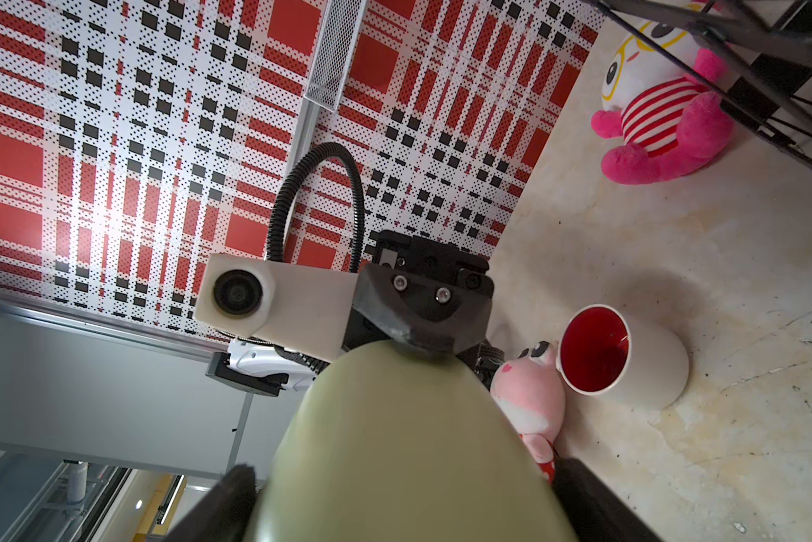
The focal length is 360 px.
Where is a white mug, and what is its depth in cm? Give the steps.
Location: (651, 362)
Edge pixels: (609, 398), (639, 319)
Apparent span = sqrt((639 - 609)^2 + (398 - 319)^2) = 85 px
Physical span ≈ 7.1 cm
Depth = focal length * physical span / apparent span = 360 * 7.1 / 85 = 30.1 cm
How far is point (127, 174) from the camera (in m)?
0.646
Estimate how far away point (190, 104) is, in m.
0.615
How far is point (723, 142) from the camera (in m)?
0.337
